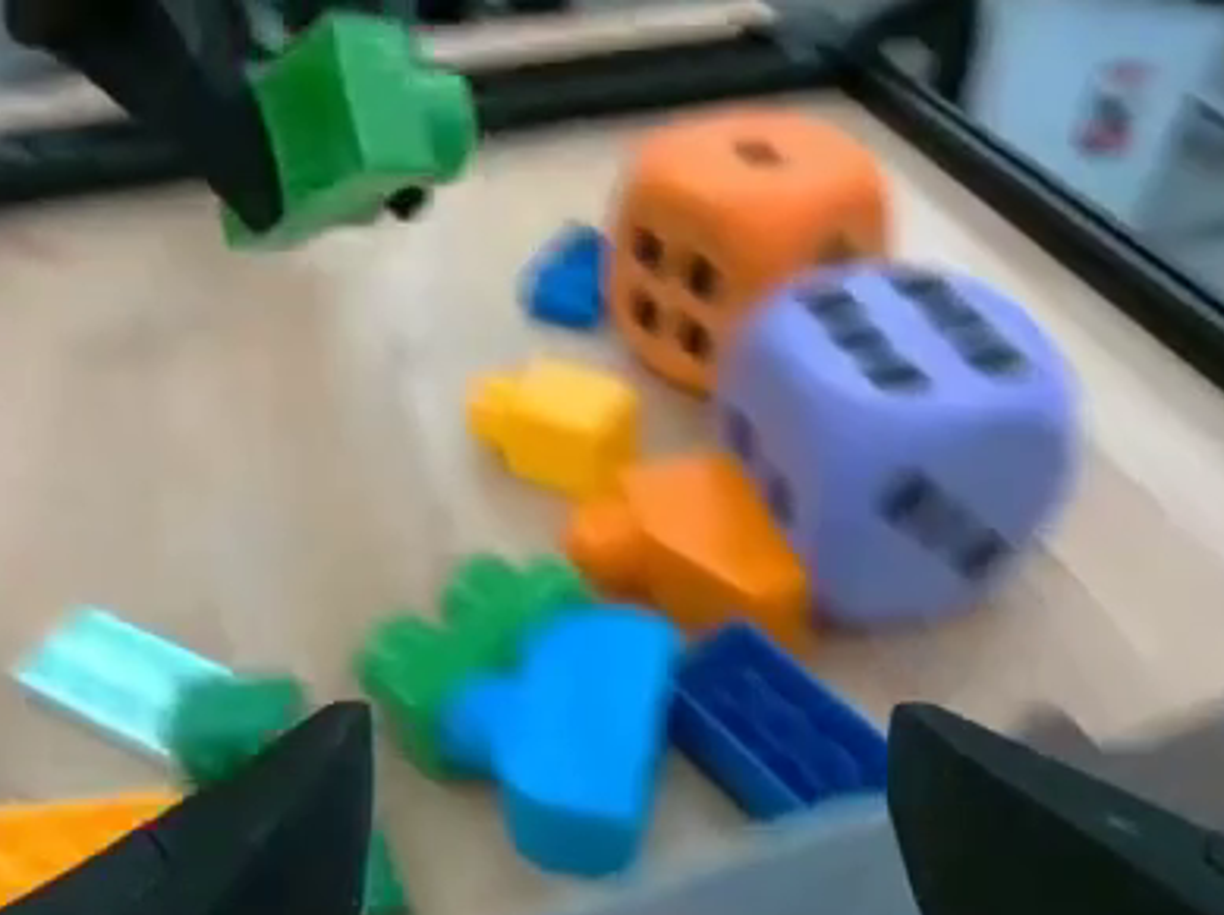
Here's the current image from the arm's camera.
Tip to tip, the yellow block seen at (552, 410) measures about 6.0 cm.
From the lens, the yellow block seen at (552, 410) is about 34.2 cm away.
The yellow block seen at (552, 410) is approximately 4.2 cm in width.
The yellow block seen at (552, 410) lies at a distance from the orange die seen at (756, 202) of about 9.8 cm.
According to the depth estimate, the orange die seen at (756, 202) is 33.9 cm from the camera.
